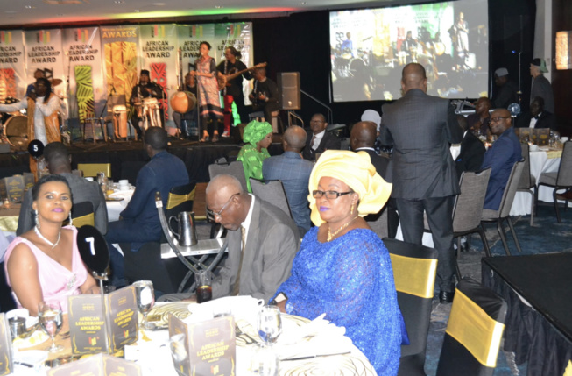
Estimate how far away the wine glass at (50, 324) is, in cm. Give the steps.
Edge pixels: (50, 307), (50, 351)
Actual size ≈ 15.7 cm
Size in the image = 351 − 307 = 44 px
Focal length ≈ 620 px
Distance from the camera = focal length × actual size / size in the image = 620 × 15.7 / 44 = 221.2 cm
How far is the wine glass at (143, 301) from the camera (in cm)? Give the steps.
Edge pixels: (135, 281), (145, 328)
Actual size ≈ 18.8 cm
Size in the image = √((145 − 135)² + (328 − 281)²) = 48 px
Distance from the camera = focal length × actual size / size in the image = 620 × 18.8 / 48 = 242.8 cm
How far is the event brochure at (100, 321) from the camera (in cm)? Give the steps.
Edge pixels: (68, 319), (138, 319)
Actual size ≈ 23.8 cm
Size in the image = 138 − 68 = 70 px
Distance from the camera = focal length × actual size / size in the image = 620 × 23.8 / 70 = 210.8 cm
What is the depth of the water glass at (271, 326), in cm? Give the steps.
Edge pixels: (269, 305), (269, 343)
Actual size ≈ 12.8 cm
Size in the image = 343 − 305 = 38 px
Distance from the camera = focal length × actual size / size in the image = 620 × 12.8 / 38 = 208.8 cm
